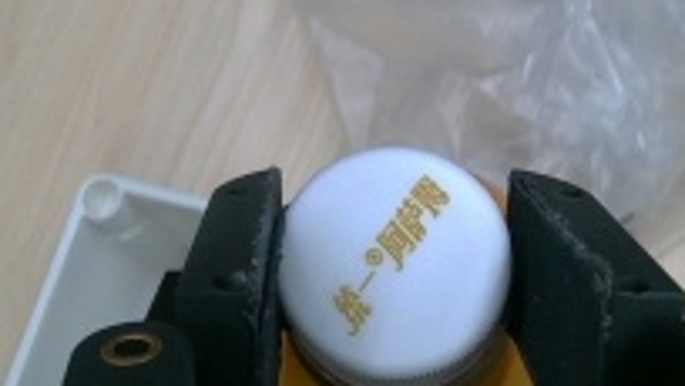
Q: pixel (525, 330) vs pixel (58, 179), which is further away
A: pixel (58, 179)
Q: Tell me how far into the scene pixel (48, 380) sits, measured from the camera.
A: 295 mm
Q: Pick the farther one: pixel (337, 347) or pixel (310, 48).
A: pixel (310, 48)
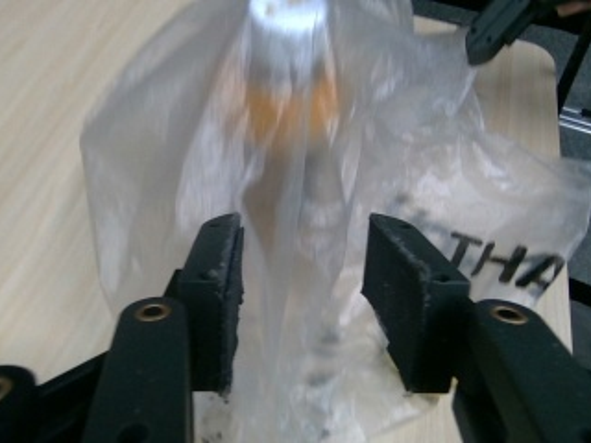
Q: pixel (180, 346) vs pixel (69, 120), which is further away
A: pixel (69, 120)
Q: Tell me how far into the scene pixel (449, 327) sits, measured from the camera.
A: 75 mm
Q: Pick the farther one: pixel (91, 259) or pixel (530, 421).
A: pixel (91, 259)
